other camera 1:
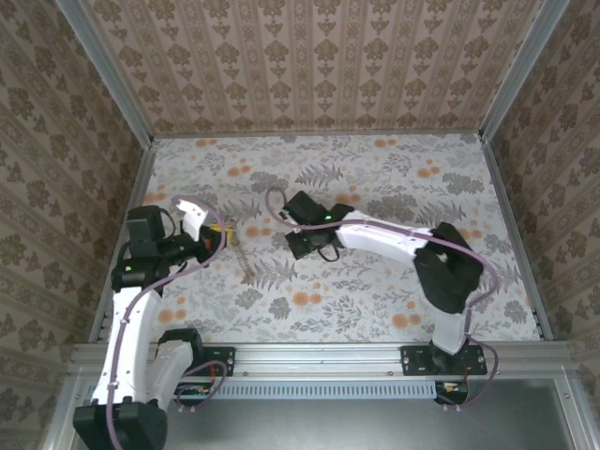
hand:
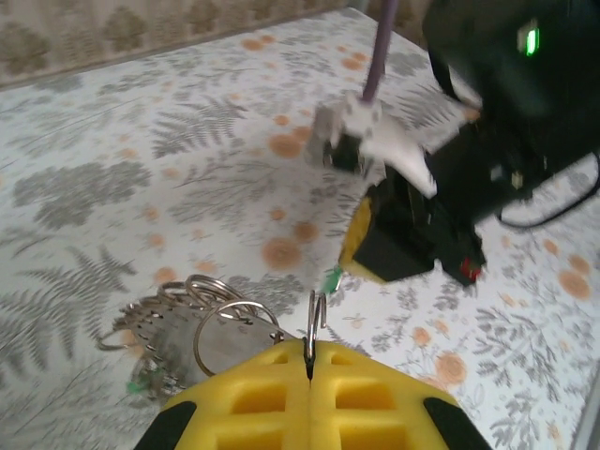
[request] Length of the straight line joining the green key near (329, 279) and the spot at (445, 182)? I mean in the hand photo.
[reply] 0.177 m.
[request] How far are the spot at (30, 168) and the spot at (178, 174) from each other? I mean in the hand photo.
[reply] 0.153 m.
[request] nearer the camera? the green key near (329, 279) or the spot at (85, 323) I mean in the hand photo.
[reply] The spot at (85, 323).
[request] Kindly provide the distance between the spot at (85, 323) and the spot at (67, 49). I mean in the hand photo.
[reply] 0.419 m.
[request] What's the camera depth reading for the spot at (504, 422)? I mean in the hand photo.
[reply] 0.322 m.
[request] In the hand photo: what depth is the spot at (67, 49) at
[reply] 0.512 m.
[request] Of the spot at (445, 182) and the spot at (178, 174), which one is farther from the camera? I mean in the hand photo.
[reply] The spot at (178, 174).
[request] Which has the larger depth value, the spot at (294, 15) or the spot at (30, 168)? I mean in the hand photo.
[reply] The spot at (294, 15).
